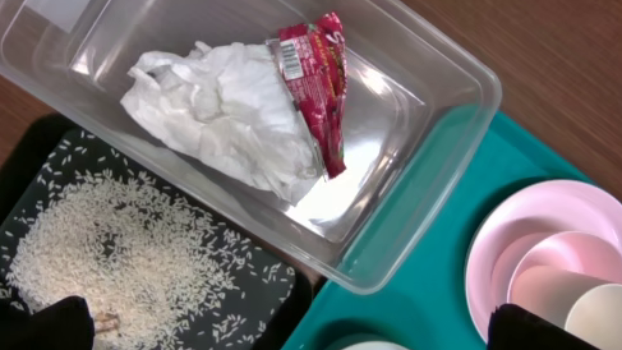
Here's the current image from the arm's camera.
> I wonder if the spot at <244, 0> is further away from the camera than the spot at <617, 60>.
no
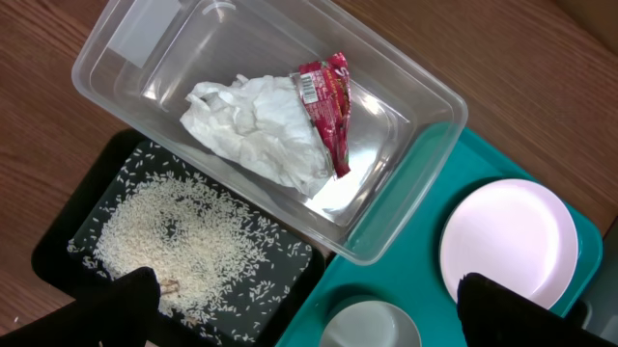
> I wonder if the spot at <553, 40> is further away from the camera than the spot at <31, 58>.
yes
